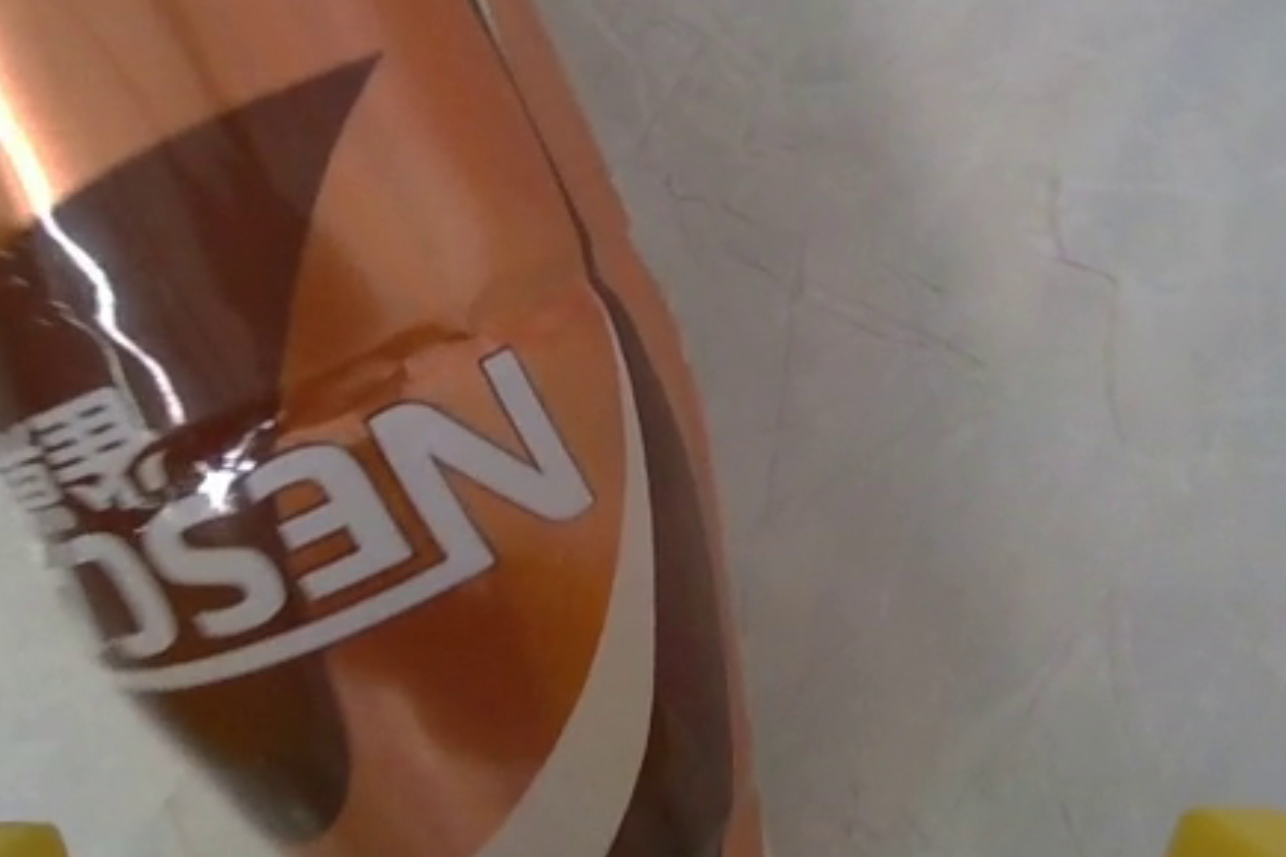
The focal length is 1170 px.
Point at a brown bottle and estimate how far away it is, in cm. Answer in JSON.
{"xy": [167, 51], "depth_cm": 6.8}
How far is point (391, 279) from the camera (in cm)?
7.3
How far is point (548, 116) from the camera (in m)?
0.085
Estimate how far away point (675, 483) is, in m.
0.087
